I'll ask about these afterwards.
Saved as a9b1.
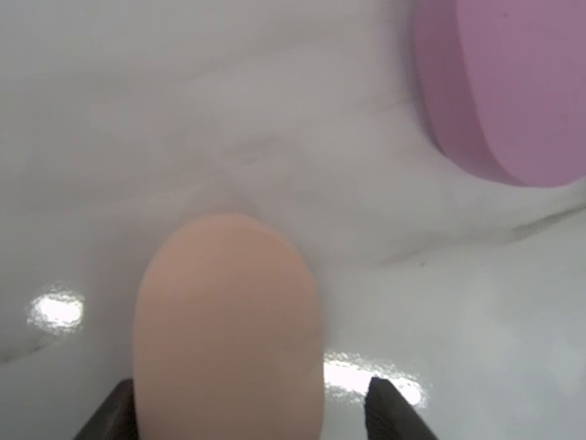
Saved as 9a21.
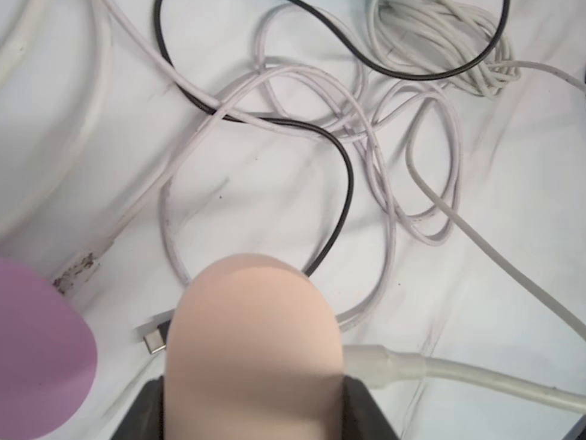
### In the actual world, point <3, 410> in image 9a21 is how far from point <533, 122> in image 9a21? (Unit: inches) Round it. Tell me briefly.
Somewhere around 18 inches.

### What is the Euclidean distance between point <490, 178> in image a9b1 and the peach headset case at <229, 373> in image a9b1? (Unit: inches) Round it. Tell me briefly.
~3 inches

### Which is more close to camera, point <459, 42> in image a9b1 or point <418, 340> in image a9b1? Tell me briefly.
Looks like point <459, 42> in image a9b1.

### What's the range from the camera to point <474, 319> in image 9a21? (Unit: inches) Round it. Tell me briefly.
Looks like 12 inches.

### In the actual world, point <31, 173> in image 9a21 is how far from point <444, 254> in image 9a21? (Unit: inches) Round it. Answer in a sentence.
The distance is about 10 inches.

